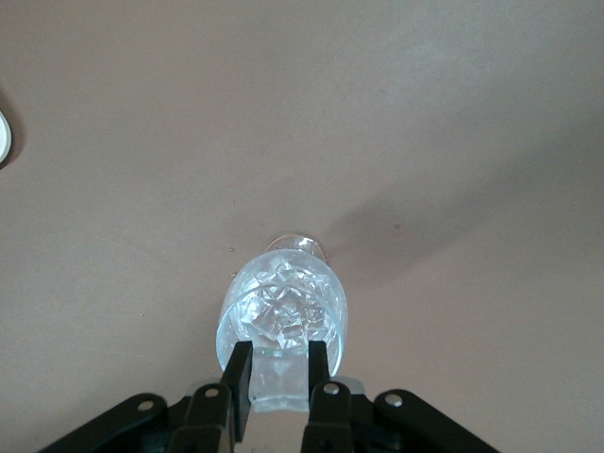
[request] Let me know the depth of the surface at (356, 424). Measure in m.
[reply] 0.106 m
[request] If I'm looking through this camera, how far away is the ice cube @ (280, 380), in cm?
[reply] 15.1 cm
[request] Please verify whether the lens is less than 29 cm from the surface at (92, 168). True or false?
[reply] False
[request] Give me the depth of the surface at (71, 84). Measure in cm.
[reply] 36.2 cm
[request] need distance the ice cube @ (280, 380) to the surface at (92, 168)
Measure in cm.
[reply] 32.6 cm
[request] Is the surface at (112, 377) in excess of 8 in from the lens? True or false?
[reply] True
